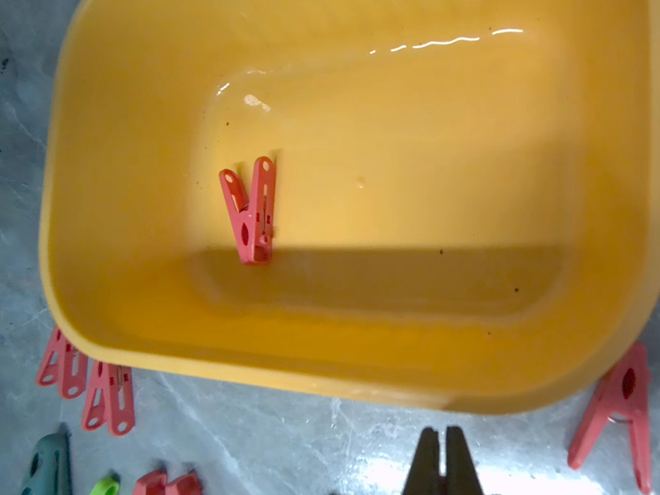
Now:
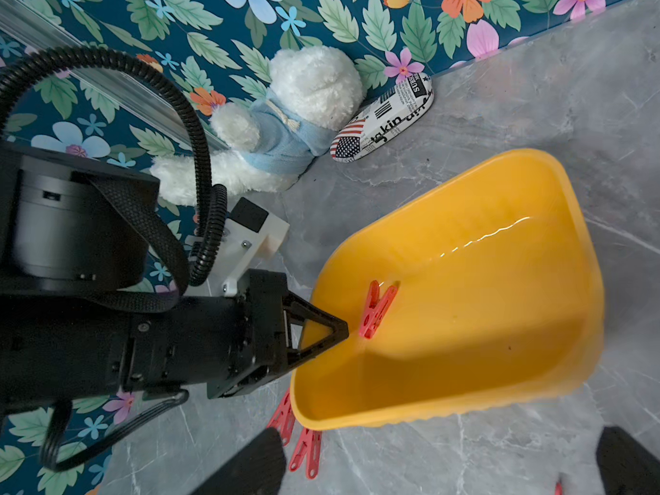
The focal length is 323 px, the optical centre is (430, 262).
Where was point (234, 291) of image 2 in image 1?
moved
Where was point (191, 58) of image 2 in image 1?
out of view
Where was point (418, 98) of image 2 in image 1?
out of view
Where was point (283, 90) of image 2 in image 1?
out of view
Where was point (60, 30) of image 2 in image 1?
out of view
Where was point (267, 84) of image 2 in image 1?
out of view
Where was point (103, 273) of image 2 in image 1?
moved
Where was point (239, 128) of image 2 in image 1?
out of view
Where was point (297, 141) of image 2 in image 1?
out of view
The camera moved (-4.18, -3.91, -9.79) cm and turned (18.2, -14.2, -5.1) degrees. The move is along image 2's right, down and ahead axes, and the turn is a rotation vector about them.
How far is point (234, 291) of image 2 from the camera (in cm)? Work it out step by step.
Same point in image 1: it moved, so can't triangulate
Estimated depth ~ 22.2 cm
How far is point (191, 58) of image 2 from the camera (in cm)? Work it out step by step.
Same point in image 1: out of view, so can't triangulate
Estimated depth ~ 49.7 cm
